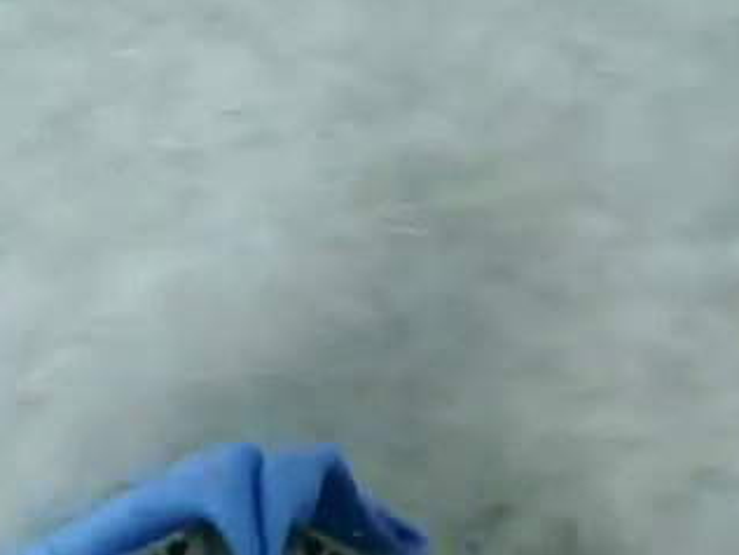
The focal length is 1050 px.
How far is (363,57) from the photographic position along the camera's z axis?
0.37 meters

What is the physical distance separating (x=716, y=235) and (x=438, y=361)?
92 mm

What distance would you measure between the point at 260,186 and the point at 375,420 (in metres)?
0.09

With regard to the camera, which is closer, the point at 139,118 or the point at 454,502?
the point at 454,502

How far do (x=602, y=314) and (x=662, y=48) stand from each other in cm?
9.7

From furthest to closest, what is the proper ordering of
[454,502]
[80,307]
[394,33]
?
[394,33] → [80,307] → [454,502]

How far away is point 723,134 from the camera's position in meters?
0.34

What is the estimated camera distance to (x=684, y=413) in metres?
0.30

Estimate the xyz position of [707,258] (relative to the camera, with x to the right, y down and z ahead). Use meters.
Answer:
(0.100, -0.005, 0.322)

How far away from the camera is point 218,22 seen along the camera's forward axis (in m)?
0.38

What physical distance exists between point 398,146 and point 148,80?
92 millimetres

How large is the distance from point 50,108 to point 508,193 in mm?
161

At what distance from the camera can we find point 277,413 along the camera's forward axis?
1.018ft

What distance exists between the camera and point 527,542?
288 mm

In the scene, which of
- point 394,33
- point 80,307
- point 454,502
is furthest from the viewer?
point 394,33

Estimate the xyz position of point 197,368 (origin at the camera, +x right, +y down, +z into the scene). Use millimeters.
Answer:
(-53, 28, 319)

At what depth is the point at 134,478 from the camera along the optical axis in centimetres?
30.4

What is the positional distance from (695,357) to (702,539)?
0.05 meters

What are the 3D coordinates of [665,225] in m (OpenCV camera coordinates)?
(0.089, -0.015, 0.328)

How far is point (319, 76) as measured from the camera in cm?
36.4

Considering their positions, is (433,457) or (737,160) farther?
(737,160)

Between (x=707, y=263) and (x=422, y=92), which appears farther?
(x=422, y=92)

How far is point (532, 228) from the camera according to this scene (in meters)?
0.33
